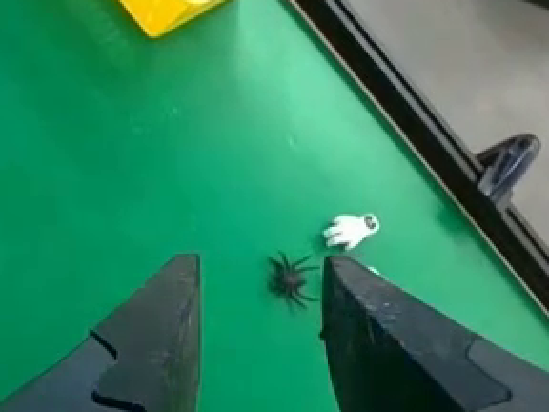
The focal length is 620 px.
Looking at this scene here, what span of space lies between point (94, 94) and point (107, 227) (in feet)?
0.242

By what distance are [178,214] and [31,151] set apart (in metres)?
0.079

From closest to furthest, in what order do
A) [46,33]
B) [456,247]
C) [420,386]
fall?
[420,386], [46,33], [456,247]

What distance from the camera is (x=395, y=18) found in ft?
6.343

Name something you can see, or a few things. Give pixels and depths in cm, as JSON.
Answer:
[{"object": "spider", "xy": [288, 275], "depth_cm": 34.0}, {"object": "white trinket", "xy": [353, 233], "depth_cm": 36.3}]

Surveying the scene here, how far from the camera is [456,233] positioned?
0.422m

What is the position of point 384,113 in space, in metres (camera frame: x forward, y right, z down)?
(0.427, 0.073, -0.063)

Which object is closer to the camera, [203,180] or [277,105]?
[203,180]

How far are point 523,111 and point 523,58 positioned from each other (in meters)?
0.243

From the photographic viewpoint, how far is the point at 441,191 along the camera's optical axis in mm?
430

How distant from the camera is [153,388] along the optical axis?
64 mm

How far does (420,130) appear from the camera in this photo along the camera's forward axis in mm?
424

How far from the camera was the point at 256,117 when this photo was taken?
1.213ft

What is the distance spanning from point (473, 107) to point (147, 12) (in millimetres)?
1773

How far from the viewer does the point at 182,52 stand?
0.358 meters

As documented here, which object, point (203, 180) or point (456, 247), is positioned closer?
point (203, 180)

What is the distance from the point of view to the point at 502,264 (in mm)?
434

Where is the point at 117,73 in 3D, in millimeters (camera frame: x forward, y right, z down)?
(330, -86, -72)
